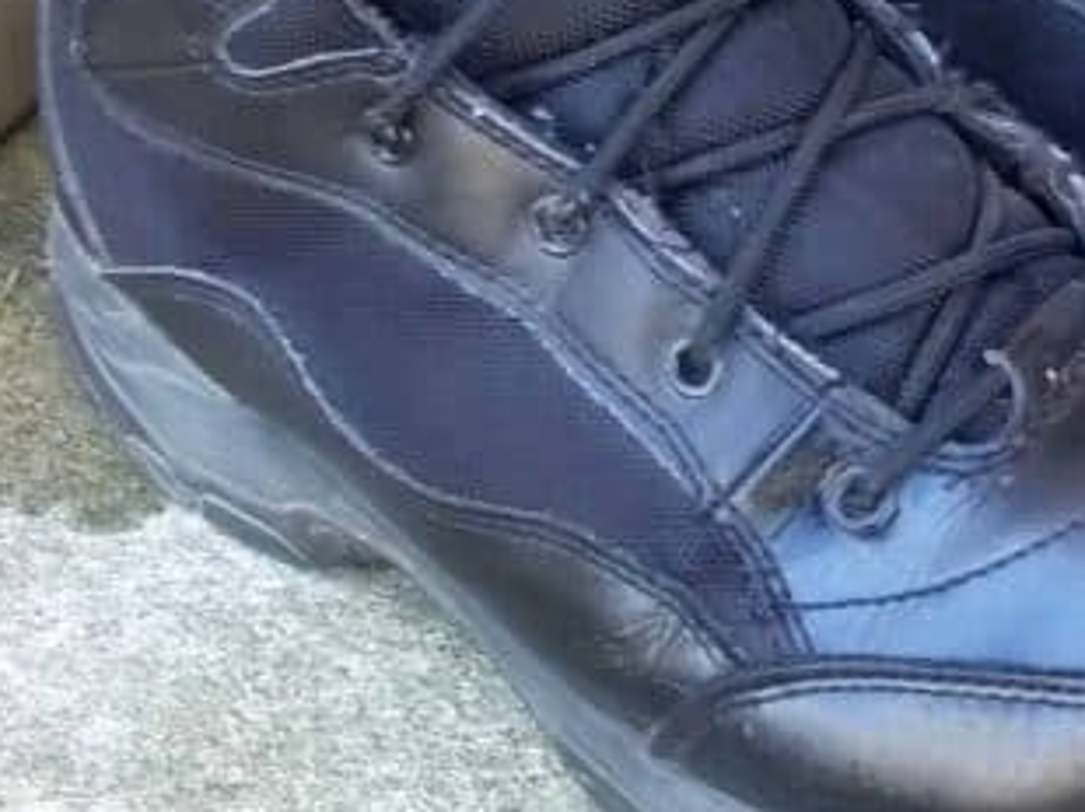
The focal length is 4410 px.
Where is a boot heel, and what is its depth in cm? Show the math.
Position in the image: (204, 428)
Edge pixels: (47, 260), (383, 565)
Size in the image = sqrt((383 - 47)^2 + (565 - 260)^2) = 454 px
Real size ≈ 9.8 cm
Depth = focal length * real size / size in the image = 4410 * 9.8 / 454 = 95.2 cm
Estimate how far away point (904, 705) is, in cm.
82.6
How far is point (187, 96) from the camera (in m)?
0.884
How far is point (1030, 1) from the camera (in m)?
0.929
